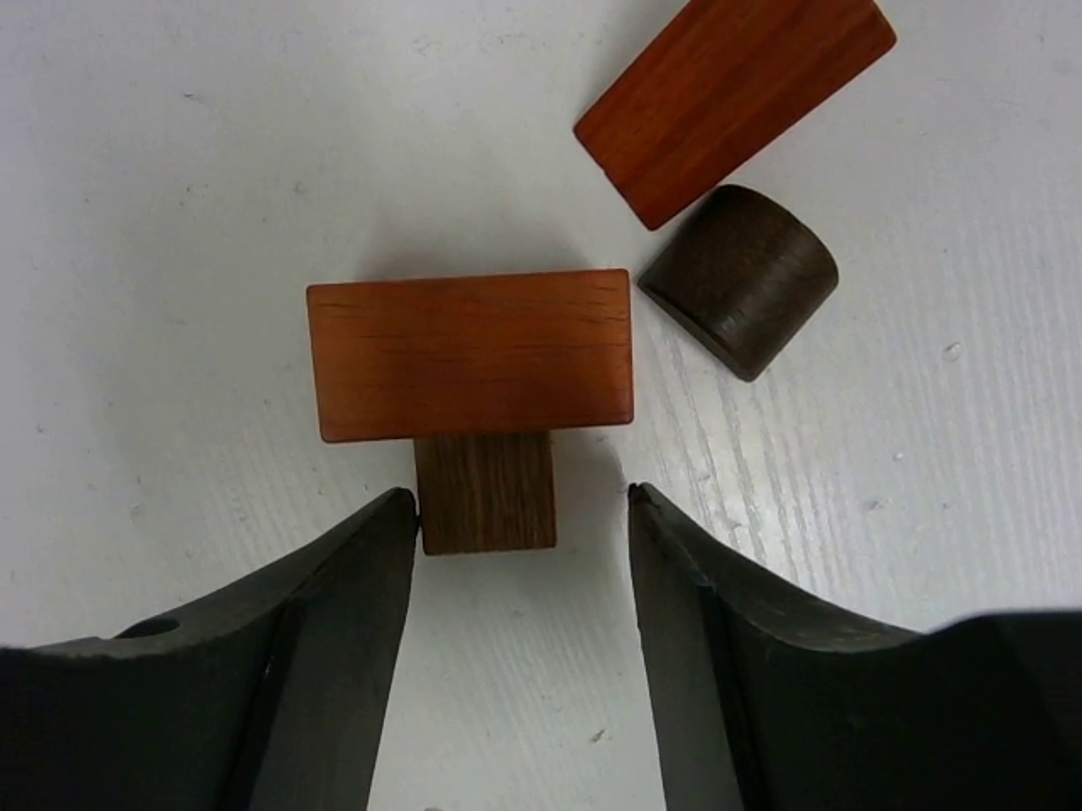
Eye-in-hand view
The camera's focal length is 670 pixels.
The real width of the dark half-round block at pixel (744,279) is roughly 3.3 centimeters.
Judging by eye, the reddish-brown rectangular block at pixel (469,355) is 12.1 centimeters from the camera.
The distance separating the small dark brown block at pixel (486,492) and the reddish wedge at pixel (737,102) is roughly 9.0 centimeters.
